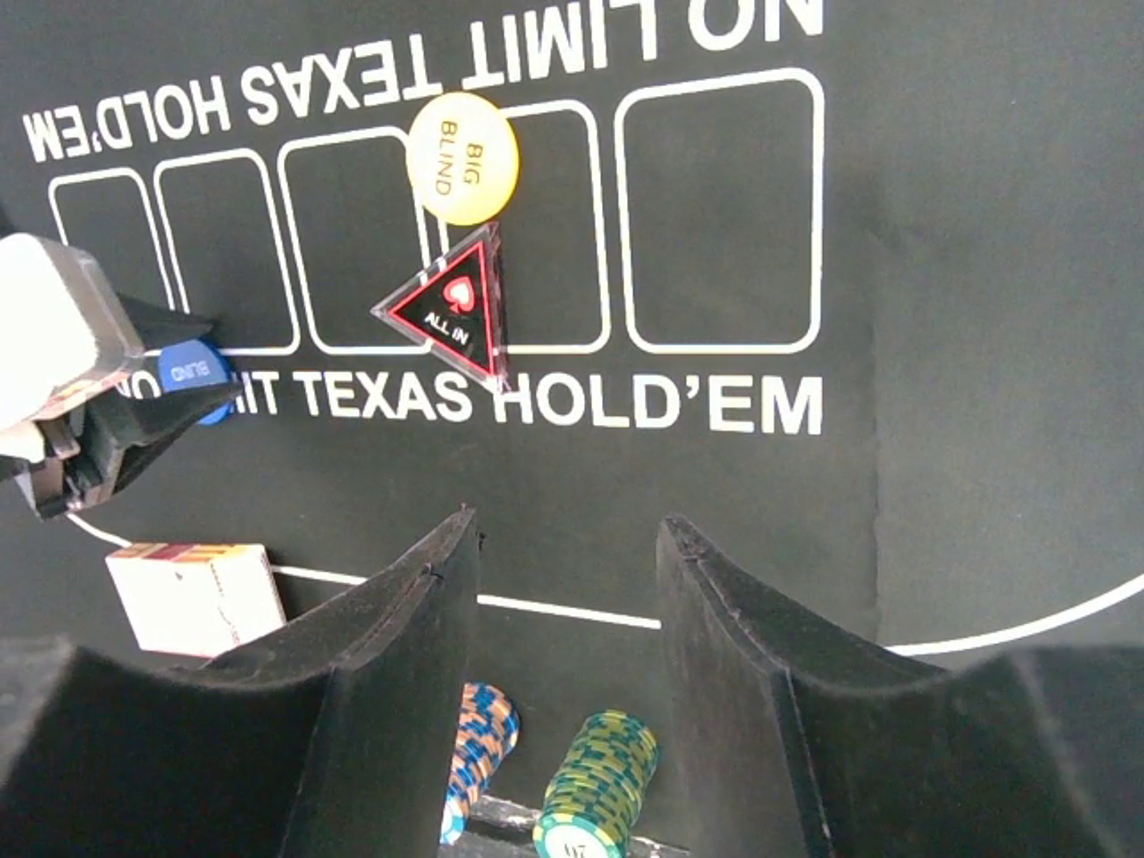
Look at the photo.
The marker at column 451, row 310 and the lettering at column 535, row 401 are 5.2 cm apart.
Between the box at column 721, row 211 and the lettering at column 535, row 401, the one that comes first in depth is the box.
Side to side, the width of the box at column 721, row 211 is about 7.2 cm.
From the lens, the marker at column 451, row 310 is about 29.5 cm away.
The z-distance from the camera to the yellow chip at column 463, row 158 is 27.5 cm.
